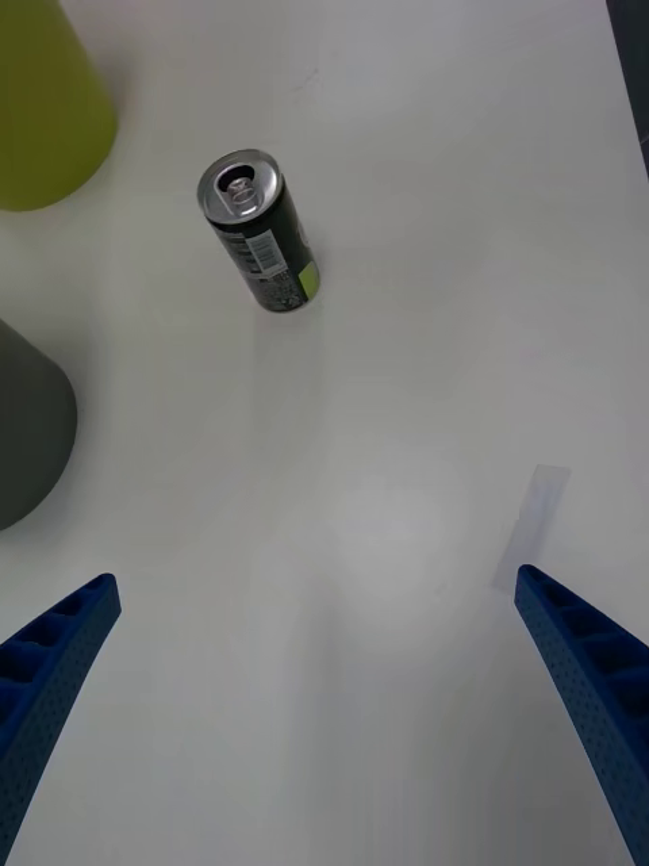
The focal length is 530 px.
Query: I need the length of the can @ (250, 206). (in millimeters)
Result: In real life, the can @ (250, 206) is about 110 mm long.
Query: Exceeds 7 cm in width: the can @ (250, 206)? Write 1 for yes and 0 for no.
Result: 0
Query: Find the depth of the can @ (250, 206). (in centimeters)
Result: Relative to the camera, the can @ (250, 206) sits at a depth of 30.3 cm.
